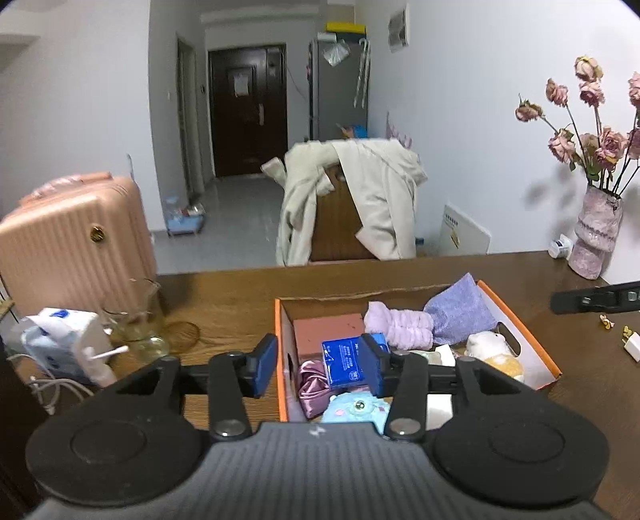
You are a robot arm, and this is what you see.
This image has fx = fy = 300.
Query: What's the difference between how far the point at column 432, row 220 is and how far the purple cloth at column 460, row 310 is from the camera? (Unit: inches) Answer in a sentence.
Result: It's 50.5 inches deeper.
Query: What's the difference between how far the beige coat at column 376, row 192 is and how far the orange-edged cardboard box at column 277, row 316 is from the camera? (Unit: inches) Answer in a sentence.
Result: It's 27.4 inches deeper.
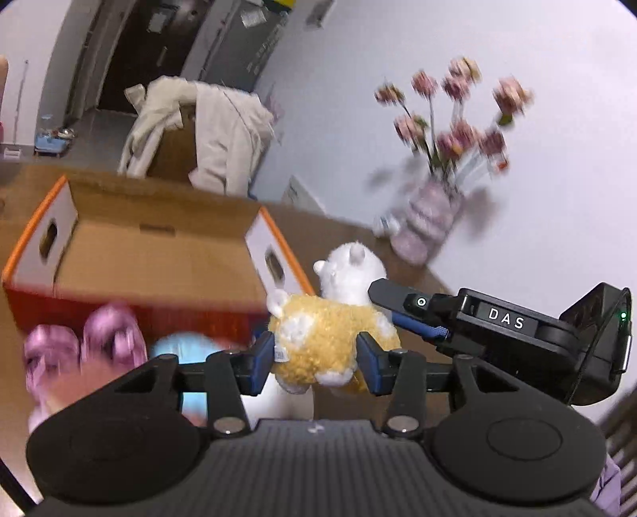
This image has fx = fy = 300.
Query: What's the difference between how far the wooden table at column 414, row 274 is and how far the open cardboard box at column 159, row 254 is from the camera? (Unit: inches) Answer in a sentence.
Result: It's 14.7 inches deeper.
Query: What's the difference between how far the point at column 296, row 410 is and how far the plush alpaca at column 334, row 341 is from the camera? (Unit: inches) Answer in a sentence.
Result: It's 4.5 inches deeper.
